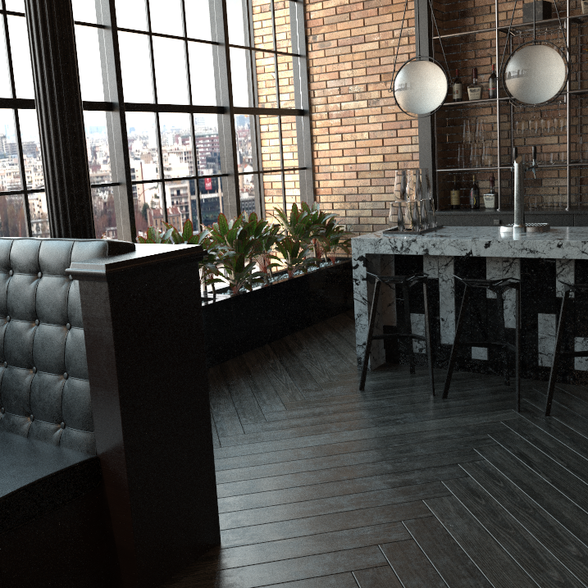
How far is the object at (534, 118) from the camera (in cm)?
601.0
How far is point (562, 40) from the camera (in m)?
5.76
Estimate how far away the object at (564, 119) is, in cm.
603.1
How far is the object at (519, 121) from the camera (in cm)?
607.1
